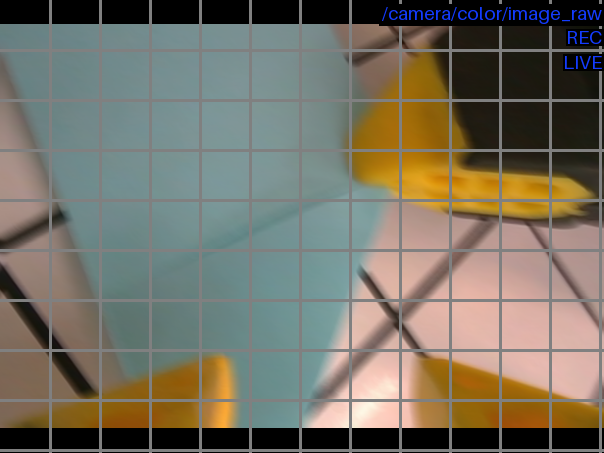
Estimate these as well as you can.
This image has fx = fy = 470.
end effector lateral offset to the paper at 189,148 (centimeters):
left 4.7
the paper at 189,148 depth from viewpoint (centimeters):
16.6
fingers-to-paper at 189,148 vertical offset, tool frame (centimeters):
up 1.8
